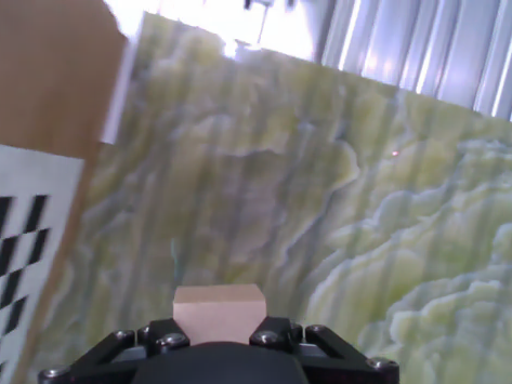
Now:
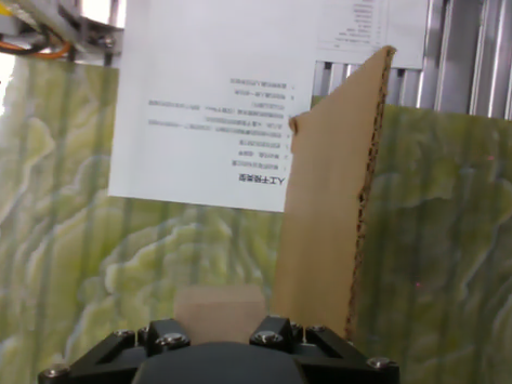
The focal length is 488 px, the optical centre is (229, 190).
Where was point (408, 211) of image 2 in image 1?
[235, 160]
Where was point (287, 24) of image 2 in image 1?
out of view
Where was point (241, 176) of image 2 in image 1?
hidden
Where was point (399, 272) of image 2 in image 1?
[216, 226]
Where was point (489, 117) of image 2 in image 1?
[340, 69]
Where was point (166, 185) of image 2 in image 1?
out of view
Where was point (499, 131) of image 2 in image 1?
[347, 87]
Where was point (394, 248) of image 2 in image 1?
[213, 199]
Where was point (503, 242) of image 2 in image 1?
[334, 211]
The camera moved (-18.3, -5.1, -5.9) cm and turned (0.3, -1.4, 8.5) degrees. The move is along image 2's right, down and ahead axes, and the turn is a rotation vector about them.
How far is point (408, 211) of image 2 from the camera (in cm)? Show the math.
Match in image 1: (235, 160)
Lens distortion: small
With the camera's turn undone = (235, 160) rotated by (-0.3, 1.4, -8.5) degrees = (243, 161)
Disparity in x = 243 − 408 = -165 px
Pixels from centre = 243 − 229 = 14 px
Depth = (focal length × move right − pixels from centre × move ahead) ÷ disparity = (488 × (-18.3) − 14 × (-5.9)) ÷ (-165) = (-8930.4 − (-82.6)) ÷ (-165) = -8847.8 ÷ (-165) = 53.6 cm
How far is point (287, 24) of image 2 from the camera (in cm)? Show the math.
Match in image 1: out of view, so can't triangulate
Depth ≈ 53.1 cm
